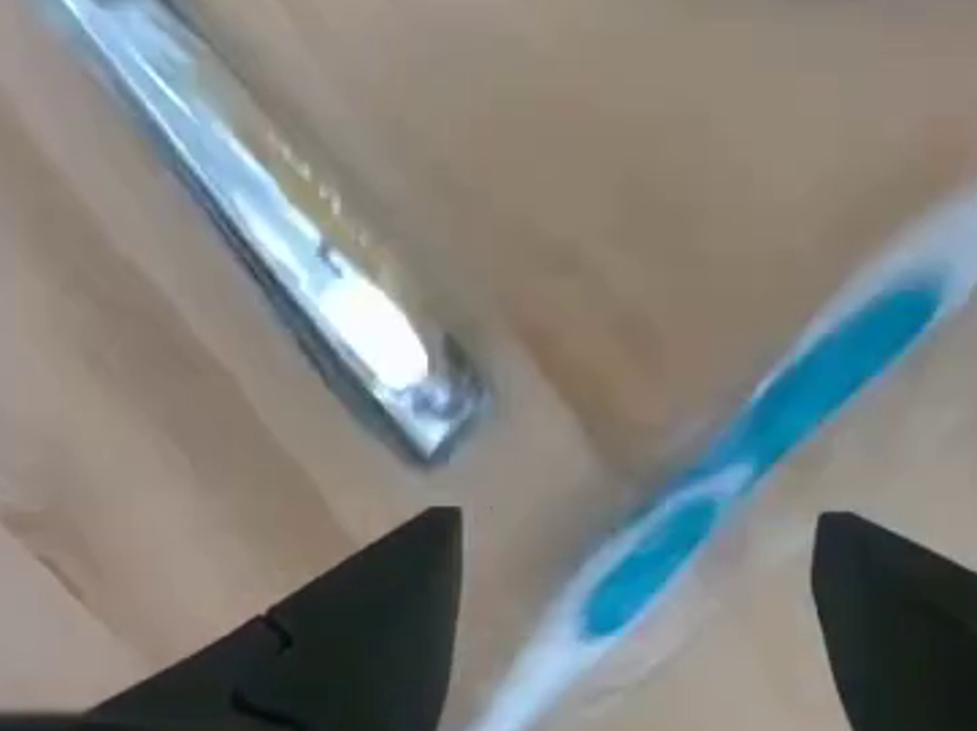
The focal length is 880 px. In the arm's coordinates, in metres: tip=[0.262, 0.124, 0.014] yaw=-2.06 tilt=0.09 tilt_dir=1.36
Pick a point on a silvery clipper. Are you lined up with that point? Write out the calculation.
Silvery clipper: pixel (258, 182)
Where the gripper would land: (656, 448)
Offset right in the image: about -0.055 m
Offset up in the image: about 0.040 m
Image right, in the arm's axes = (cos(yaw), sin(yaw)) = (cos(-2.06), sin(-2.06)) = (-0.470, -0.883)
Image up, in the arm's axes = (-sin(yaw), cos(yaw)) = (0.883, -0.470)
Move = offset right * image right + offset up * image up = -0.055 * (-0.470, -0.883) + 0.040 * (0.883, -0.470) = (0.061, 0.030) m
Target = tip + move = (0.262, 0.124) + (0.061, 0.030) = (0.323, 0.154) m
Length of the move = sqrt(0.061^2 + 0.030^2) = 0.068 m
Lined up (within 0.02 m)? 0.068 >= 0.02, so no
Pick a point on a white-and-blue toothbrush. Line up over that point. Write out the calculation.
White-and-blue toothbrush: pixel (756, 453)
Where the gripper would land: (656, 448)
Offset right in the image: about 0.014 m
Offset up in the image: about 0.001 m
Image right, in the arm's axes = (cos(yaw), sin(yaw)) = (cos(-2.06), sin(-2.06)) = (-0.470, -0.883)
Image up, in the arm's axes = (-sin(yaw), cos(yaw)) = (0.883, -0.470)
Move = offset right * image right + offset up * image up = 0.014 * (-0.470, -0.883) + 0.001 * (0.883, -0.470) = (-0.006, -0.013) m
Target = tip + move = (0.262, 0.124) + (-0.006, -0.013) = (0.256, 0.111) m
Length of the move = sqrt((-0.006)^2 + (-0.013)^2) = 0.014 m
Already lined up (within 0.02 m)? 0.014 < 0.02, so yes
